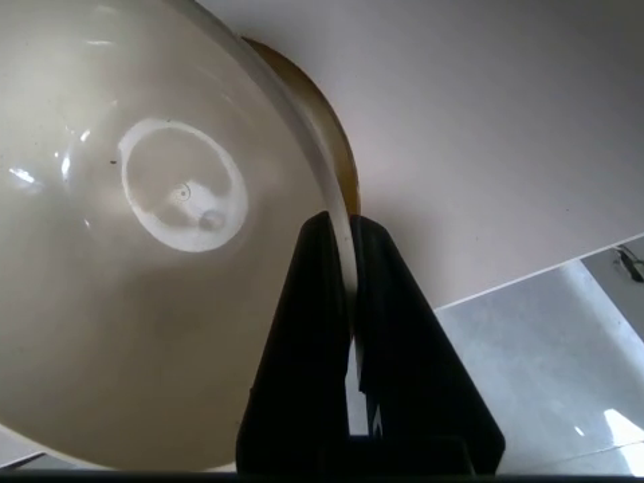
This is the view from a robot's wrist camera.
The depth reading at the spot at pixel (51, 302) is 161 millimetres.
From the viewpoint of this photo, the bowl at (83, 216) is 170 millimetres away.
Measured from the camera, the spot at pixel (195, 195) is 169 millimetres away.
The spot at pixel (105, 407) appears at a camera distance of 149 millimetres.
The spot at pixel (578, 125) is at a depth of 167 millimetres.
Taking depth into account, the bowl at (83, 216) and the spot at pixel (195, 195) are 46 millimetres apart.
